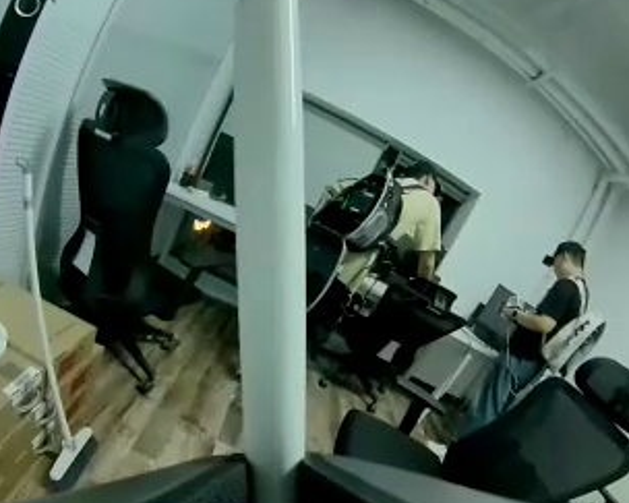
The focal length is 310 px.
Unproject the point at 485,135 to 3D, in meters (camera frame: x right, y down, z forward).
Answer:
(1.424, -0.987, 2.482)

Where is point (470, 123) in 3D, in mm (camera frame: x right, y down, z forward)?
(1290, -1074, 2464)

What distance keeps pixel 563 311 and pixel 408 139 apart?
1.650 metres

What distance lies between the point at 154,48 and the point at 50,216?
0.918m

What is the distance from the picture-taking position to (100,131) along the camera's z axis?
865 mm

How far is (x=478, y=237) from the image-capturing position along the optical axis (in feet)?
8.577

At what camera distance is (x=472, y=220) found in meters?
2.591

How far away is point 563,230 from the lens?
2.634 meters

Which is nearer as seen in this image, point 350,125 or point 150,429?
point 150,429

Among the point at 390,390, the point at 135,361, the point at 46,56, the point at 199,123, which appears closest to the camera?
the point at 46,56

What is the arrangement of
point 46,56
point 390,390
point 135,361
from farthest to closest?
point 390,390 → point 135,361 → point 46,56

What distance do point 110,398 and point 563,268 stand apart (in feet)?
8.407

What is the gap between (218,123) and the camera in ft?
7.887

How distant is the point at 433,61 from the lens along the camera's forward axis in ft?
7.761

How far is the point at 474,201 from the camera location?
2.574 m

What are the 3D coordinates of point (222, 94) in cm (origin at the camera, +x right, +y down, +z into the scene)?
(-68.2, -124.0, 229.2)

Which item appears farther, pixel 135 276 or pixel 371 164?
pixel 371 164

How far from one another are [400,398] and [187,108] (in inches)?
106.90

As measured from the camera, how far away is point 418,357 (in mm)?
2679

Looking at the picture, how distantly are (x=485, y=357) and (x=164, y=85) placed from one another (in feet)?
8.679

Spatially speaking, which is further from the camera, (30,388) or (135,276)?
(135,276)

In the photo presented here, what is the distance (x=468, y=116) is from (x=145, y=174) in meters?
2.534

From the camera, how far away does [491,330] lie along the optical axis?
8.036 ft
